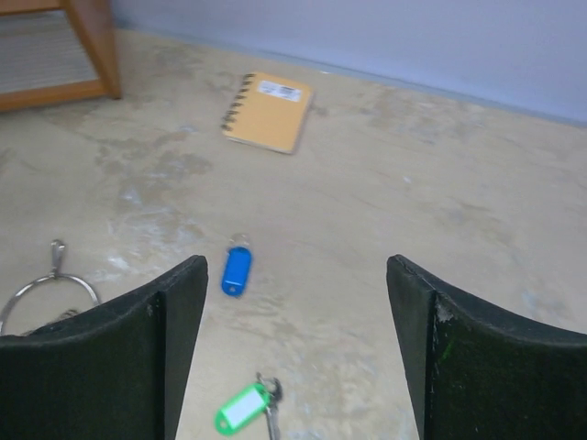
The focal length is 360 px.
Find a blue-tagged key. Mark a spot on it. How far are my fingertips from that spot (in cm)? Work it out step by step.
Where the fingertips would meet: at (296, 263), depth ≈ 15.0 cm
Blue-tagged key: at (236, 269), depth ≈ 33.9 cm
Forward = object depth − fingertip depth = 33.9 − 15.0 = 18.9 cm
Right of the fingertips ≈ -5.8 cm
Down from the fingertips ≈ 2.7 cm
Distance = √(forward² + right² + down²) = √(18.9² + (-5.8)² + 2.7²) = 20.0 cm
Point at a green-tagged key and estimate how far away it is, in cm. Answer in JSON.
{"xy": [244, 409], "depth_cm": 29.1}
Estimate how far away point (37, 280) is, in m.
0.326
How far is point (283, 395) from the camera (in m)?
0.301
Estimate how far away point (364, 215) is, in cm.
38.3
